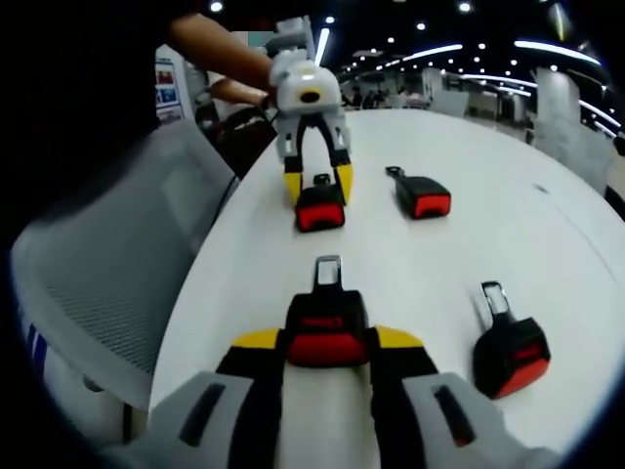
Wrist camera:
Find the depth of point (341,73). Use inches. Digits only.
183

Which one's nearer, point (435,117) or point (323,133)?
point (323,133)

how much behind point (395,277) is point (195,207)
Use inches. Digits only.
5

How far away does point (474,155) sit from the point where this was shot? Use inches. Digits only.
14

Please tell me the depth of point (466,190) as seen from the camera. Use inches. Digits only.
10

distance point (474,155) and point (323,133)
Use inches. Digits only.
15

